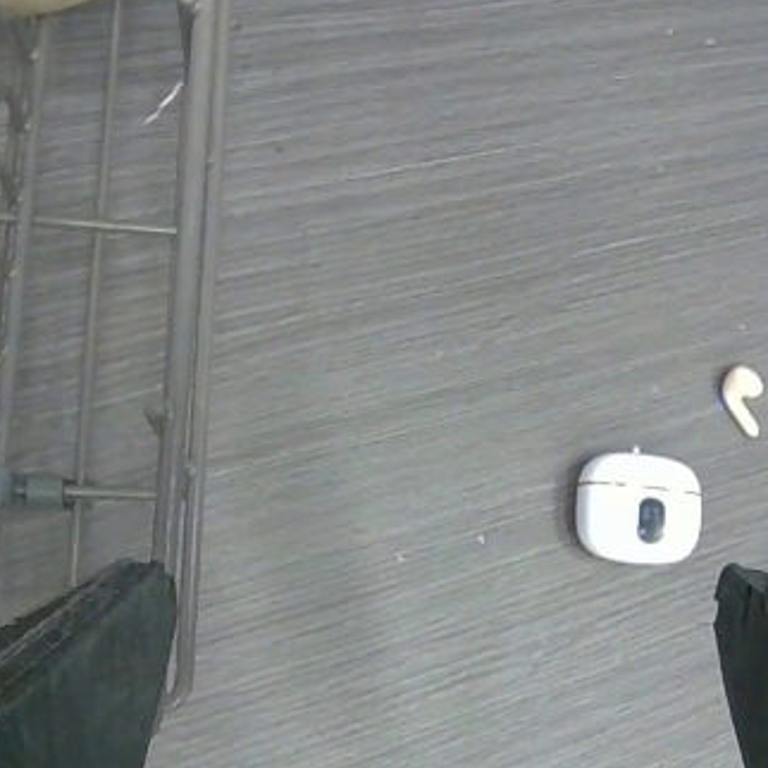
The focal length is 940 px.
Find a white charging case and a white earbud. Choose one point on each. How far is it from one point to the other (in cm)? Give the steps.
White charging case: pixel (635, 502), depth ≈ 37.5 cm
White earbud: pixel (740, 385), depth ≈ 41.1 cm
Difference across the image ≈ 7.3 cm
Depth difference = 41.1 − 37.5 = 3.6 cm
Distance = √(difference across the image² + depth difference²) = √(7.3² + 3.6²) = 8.1 cm
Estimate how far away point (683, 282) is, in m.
0.421
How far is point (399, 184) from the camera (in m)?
0.389
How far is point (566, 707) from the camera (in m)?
0.380
